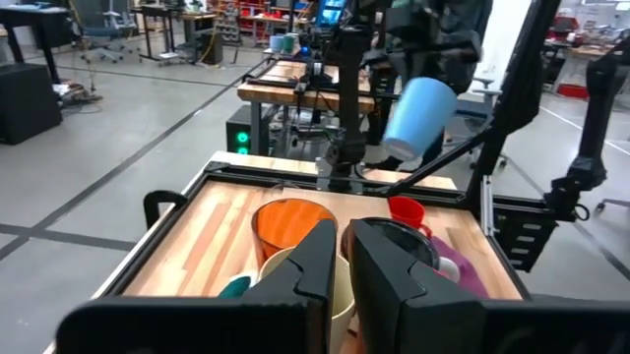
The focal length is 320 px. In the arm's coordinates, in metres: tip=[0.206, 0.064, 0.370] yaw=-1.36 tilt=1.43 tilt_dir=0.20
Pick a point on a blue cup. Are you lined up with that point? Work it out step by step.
Blue cup: at (438, 107)
Spot straight below the gripper: below the image
Error right in the image ≈ 0.178 m
Error up in the image ≈ 0.387 m
Image right, in the arm's axes = (cos(yaw), sin(yaw)) = (cos(-1.36), sin(-1.36)) = (0.209, -0.978)
Image up, in the arm's axes = (-sin(yaw), cos(yaw)) = (0.978, 0.209)
Move = error right * image right + error up * image up = 0.178 * (0.209, -0.978) + 0.387 * (0.978, 0.209) = (0.416, -0.093) m
New position = tip + move = (0.206, 0.064) + (0.416, -0.093) = (0.622, -0.029) m
Distance to move = sqrt(0.416^2 + (-0.093)^2) = 0.426 m
Lined up (within 0.02 m)? 0.426 >= 0.02, so no
